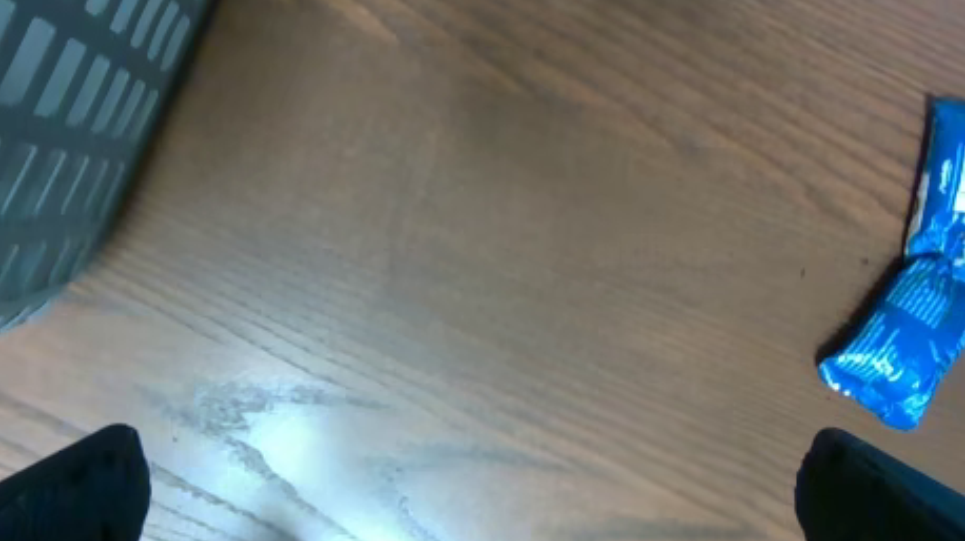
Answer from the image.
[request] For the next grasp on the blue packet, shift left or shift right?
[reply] right
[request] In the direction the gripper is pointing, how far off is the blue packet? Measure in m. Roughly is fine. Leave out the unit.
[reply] 0.24
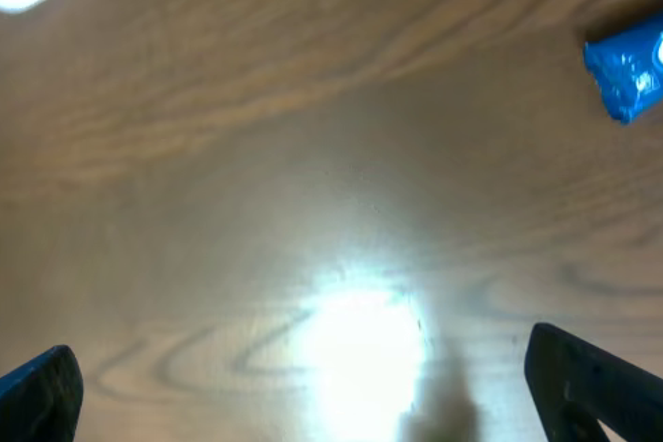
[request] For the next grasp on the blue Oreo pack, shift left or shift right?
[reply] right
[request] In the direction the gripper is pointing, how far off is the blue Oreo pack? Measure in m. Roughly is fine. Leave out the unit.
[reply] 0.23
